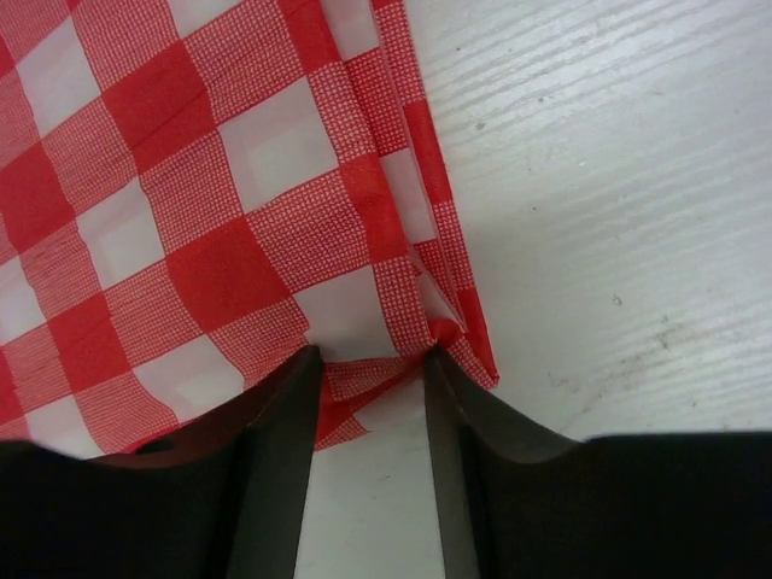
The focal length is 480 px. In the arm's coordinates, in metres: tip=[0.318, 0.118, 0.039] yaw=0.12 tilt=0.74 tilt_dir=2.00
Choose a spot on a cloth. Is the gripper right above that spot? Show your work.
Cloth: pixel (226, 199)
Where the gripper would land: (371, 354)
Error right in the picture ≈ -0.041 m
Error up in the picture ≈ 0.047 m
Picture right, in the arm's axes = (cos(yaw), sin(yaw)) = (cos(0.12), sin(0.12)) = (0.993, 0.120)
Picture up, in the arm's axes = (-sin(yaw), cos(yaw)) = (-0.120, 0.993)
Move = error right × picture right + error up × picture up = -0.041 × (0.993, 0.120) + 0.047 × (-0.120, 0.993) = (-0.046, 0.042) m
New position = tip + move = (0.318, 0.118) + (-0.046, 0.042) = (0.272, 0.160) m
Length of the move = √((-0.046)² + 0.042²) = 0.062 m
Lined up (within 0.02 m)? 0.062 ≥ 0.02, so no
